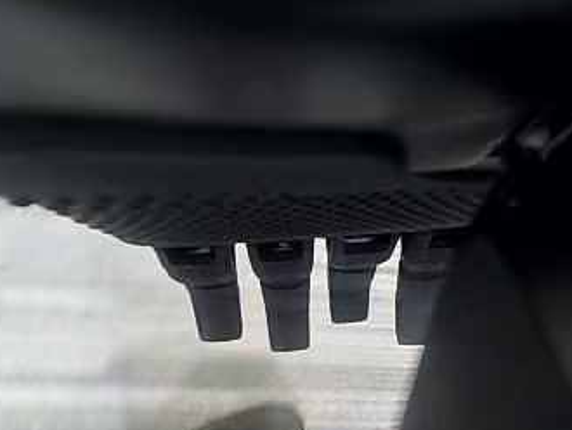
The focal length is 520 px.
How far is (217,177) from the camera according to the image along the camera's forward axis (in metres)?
0.070

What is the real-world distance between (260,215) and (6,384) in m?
0.550

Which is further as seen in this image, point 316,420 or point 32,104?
point 316,420

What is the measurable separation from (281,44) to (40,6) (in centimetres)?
2.1

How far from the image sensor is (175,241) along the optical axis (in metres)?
0.096

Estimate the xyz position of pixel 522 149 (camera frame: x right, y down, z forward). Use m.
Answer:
(0.029, -0.008, 0.063)

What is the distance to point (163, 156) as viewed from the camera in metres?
0.065

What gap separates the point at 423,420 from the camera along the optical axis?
2.77 inches

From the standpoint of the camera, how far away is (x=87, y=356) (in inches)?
21.32

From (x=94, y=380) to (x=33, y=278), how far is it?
123 mm

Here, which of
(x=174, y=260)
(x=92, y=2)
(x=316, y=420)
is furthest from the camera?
(x=316, y=420)

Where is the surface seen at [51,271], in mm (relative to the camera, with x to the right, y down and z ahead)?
(-244, 60, 559)

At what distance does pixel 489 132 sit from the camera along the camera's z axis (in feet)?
0.206

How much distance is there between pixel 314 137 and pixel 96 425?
1.811 feet

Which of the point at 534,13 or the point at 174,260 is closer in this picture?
the point at 534,13

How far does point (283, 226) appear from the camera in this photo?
0.088 metres

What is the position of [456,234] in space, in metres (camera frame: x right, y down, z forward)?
(0.032, 0.004, 0.097)

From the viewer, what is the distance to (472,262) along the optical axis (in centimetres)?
6.6

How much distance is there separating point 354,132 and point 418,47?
0.012 m

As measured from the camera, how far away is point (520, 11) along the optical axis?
0.165 feet

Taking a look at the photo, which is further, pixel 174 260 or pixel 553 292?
pixel 174 260

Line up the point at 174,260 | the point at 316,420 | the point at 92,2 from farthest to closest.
the point at 316,420, the point at 174,260, the point at 92,2

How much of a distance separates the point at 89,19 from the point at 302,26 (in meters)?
0.019
